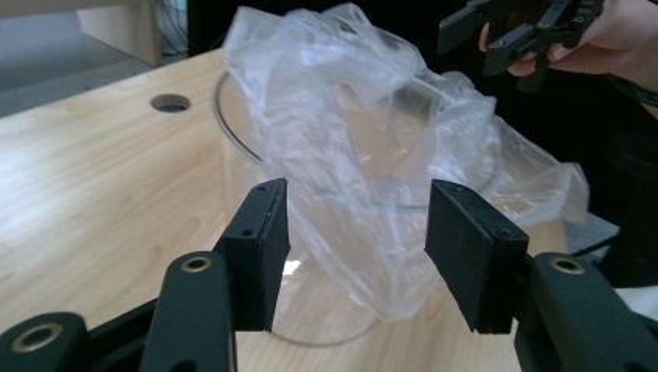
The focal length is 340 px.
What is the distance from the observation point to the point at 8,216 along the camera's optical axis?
0.271 m

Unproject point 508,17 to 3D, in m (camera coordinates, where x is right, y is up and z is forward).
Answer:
(0.163, 0.153, 0.303)

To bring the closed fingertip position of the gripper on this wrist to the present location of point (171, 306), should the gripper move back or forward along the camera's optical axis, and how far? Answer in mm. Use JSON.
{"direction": "back", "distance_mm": 57}

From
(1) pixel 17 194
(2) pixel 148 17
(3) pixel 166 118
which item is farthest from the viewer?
(2) pixel 148 17

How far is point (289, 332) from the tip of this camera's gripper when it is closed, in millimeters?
174

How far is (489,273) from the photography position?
0.070 metres

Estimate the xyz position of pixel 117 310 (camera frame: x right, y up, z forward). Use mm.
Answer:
(-149, -88, 235)

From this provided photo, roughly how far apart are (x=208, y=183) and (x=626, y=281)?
55.7 cm

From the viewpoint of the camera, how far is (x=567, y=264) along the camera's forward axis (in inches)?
2.65

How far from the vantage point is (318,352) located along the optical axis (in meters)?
0.243

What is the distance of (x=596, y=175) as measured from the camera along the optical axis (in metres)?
1.197

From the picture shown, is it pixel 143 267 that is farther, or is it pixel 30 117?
pixel 30 117

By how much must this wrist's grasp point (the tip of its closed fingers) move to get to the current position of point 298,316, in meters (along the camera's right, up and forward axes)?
(-0.033, -0.094, 0.146)

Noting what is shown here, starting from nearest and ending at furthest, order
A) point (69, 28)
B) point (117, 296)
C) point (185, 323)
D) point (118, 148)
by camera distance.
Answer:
point (185, 323) → point (117, 296) → point (118, 148) → point (69, 28)

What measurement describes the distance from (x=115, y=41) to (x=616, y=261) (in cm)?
231.1

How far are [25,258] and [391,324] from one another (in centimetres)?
28.4

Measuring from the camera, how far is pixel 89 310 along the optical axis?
0.231m

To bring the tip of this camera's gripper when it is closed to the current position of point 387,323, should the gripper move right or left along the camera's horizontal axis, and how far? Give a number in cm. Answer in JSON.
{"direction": "right", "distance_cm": 3.8}

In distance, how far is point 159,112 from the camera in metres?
0.421

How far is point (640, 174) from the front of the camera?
37.6 cm

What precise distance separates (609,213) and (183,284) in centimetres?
164.6

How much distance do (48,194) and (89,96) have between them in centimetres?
17.7

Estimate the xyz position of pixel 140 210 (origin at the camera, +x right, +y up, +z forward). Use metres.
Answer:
(-0.171, -0.022, 0.303)

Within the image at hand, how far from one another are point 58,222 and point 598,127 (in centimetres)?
134.7

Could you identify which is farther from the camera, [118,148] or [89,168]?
[118,148]

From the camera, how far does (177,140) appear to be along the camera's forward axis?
389mm

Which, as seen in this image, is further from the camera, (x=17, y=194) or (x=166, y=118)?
(x=166, y=118)
